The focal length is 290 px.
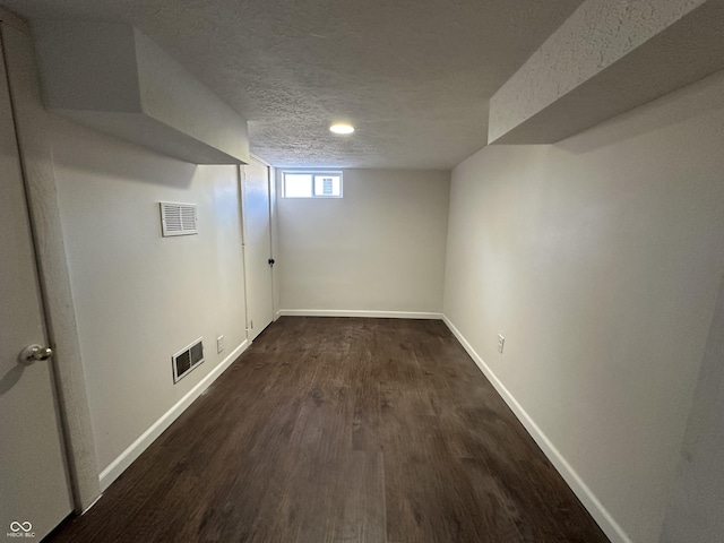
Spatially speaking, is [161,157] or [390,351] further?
[390,351]

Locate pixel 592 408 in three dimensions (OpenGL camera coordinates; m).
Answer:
(1.15, -0.69, -1.48)

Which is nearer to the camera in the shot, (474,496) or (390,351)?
(474,496)

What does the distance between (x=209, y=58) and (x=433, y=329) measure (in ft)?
12.3

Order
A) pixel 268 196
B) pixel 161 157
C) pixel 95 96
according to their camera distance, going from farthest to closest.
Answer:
pixel 268 196
pixel 161 157
pixel 95 96

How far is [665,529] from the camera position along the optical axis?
2.73 ft

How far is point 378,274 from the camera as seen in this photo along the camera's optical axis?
4.56 m

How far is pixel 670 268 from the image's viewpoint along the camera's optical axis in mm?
1093

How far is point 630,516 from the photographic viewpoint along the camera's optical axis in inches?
49.0

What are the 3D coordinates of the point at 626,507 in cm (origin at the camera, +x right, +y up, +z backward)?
(113, -101, -127)

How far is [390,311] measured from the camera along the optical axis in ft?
15.2

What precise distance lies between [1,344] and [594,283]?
2.57 m

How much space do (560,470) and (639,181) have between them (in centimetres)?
159

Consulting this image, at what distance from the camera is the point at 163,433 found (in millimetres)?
2004

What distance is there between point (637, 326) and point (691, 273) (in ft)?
1.01

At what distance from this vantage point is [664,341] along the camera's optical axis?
1114mm

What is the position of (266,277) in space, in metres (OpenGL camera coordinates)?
(-1.30, -0.08, -4.01)

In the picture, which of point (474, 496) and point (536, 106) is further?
point (474, 496)

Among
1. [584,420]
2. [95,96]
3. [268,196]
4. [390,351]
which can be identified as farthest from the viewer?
[268,196]

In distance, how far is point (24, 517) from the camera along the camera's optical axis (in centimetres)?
121

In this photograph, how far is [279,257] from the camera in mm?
4516

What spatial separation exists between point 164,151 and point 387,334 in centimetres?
307

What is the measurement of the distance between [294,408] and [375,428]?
0.65 meters
